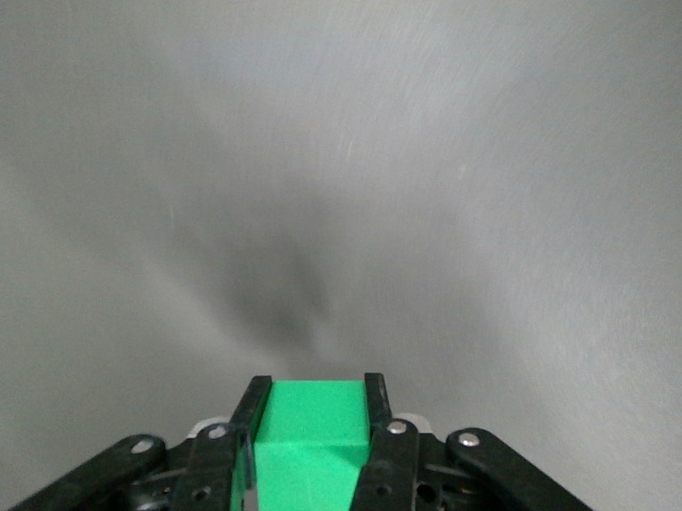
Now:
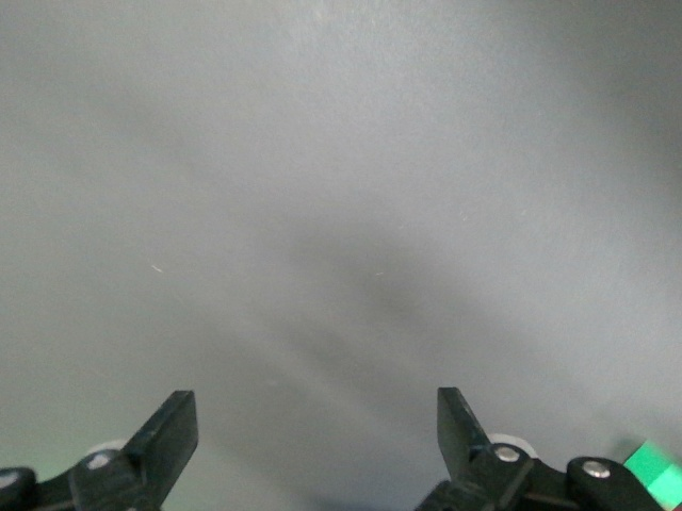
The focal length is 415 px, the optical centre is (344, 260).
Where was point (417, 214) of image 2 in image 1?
[263, 109]
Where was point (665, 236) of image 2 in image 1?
out of view
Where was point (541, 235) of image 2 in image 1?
[487, 216]
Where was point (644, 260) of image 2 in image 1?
[658, 314]
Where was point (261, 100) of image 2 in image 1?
out of view
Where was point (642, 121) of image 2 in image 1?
out of view
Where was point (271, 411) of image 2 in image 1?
out of view
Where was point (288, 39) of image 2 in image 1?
out of view
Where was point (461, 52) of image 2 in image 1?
out of view
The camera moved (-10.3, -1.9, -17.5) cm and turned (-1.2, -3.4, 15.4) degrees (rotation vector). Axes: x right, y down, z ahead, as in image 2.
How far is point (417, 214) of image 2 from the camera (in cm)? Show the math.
In image 1: (263, 109)
Lens distortion: small
With the camera's turn undone = (263, 109) rotated by (1.2, 3.4, -15.4) degrees = (250, 125)
Disparity in x = 250 - 417 = -167 px
Pixels from centre = 250 - 344 = -94 px
Depth = (focal length · move right - pixels from centre · move ahead) / disparity = (415 · (-10.3) - (-94) · (-17.5)) / (-167) = (-4274.5 - 1645) / (-167) = -5919.5 / (-167) = 35.4 cm
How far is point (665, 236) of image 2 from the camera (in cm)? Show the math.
In image 1: out of view, so can't triangulate
Estimated depth ≈ 34.6 cm
